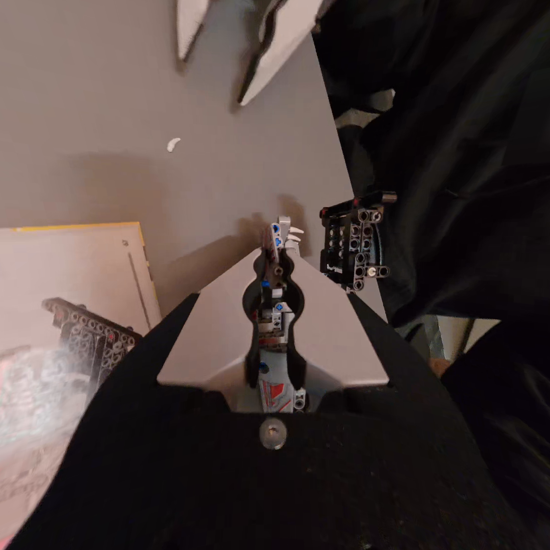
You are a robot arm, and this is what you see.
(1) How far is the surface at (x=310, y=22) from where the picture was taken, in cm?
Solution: 14.3
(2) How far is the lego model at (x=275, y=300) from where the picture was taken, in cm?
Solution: 14.3
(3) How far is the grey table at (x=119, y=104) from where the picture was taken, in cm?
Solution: 13.6
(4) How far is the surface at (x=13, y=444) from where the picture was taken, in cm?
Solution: 10.4
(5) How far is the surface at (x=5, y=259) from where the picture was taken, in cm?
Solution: 10.6
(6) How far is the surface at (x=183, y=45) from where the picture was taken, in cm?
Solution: 13.5
